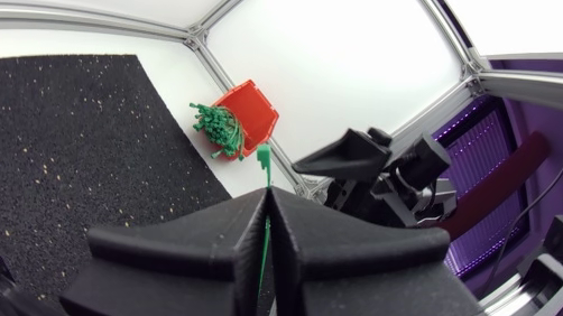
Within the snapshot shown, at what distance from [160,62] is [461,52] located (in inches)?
37.13

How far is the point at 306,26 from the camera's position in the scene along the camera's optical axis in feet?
2.47

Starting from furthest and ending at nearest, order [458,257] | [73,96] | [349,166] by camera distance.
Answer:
1. [458,257]
2. [73,96]
3. [349,166]

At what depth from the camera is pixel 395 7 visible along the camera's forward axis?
0.67 meters

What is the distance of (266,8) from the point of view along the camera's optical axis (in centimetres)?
75.3

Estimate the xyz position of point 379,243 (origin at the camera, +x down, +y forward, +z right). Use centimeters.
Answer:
(1.6, 4.1, 1.7)

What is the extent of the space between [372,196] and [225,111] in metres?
0.46

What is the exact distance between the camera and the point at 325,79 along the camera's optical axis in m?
0.80

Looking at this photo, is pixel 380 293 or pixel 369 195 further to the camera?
pixel 369 195

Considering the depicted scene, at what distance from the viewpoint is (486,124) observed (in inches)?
86.96

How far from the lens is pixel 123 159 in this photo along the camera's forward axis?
0.34m

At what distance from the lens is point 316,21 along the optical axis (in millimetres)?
741

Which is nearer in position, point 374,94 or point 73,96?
point 73,96

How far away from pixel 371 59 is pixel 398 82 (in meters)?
0.12

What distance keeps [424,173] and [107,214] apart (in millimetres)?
390

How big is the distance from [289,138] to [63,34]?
0.75m

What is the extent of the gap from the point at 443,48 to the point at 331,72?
1.374ft

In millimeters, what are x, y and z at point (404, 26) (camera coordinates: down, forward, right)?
(-420, 690, 417)

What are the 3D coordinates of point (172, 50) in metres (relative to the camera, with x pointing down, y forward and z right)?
(-0.319, 0.672, -0.333)

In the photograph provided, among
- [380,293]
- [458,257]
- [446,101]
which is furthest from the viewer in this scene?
[458,257]

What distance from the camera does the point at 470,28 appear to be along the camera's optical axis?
0.55 metres

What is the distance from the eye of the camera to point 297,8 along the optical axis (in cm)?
73.6

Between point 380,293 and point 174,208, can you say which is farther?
point 174,208
